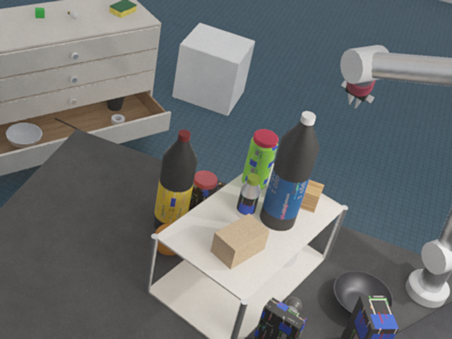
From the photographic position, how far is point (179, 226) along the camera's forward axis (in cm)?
159.1

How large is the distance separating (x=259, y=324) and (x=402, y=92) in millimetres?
2686

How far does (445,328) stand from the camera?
1.735 meters

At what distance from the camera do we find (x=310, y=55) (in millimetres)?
4056

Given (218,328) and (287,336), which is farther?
(218,328)

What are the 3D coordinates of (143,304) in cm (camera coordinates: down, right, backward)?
(32.4, -19.7, -164.1)

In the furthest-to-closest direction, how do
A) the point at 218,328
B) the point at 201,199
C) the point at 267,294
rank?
1. the point at 201,199
2. the point at 267,294
3. the point at 218,328

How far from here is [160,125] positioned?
9.863ft

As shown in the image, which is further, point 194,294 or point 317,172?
point 317,172

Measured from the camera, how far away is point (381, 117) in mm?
3667

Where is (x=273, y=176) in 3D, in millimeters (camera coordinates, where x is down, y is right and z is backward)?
(15, 109, -1565)

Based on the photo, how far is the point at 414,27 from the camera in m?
4.607

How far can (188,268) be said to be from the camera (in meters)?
1.748

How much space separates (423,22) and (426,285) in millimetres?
3296

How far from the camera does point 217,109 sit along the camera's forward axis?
3421 mm

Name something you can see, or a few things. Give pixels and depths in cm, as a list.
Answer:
- bottle (175, 181): 171.1 cm
- bowl (358, 287): 179.4 cm

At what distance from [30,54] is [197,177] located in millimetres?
1104

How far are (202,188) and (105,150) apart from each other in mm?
395
